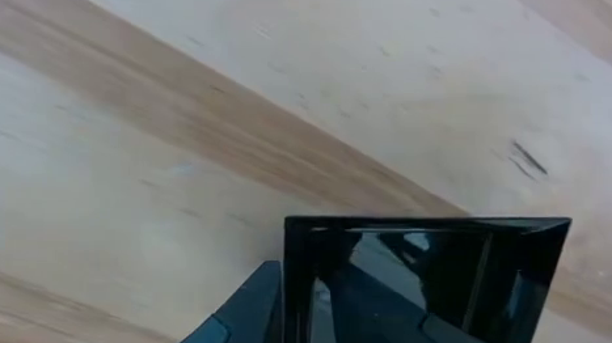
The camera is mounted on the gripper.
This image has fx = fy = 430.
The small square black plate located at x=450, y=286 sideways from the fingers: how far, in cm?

right 3.5 cm

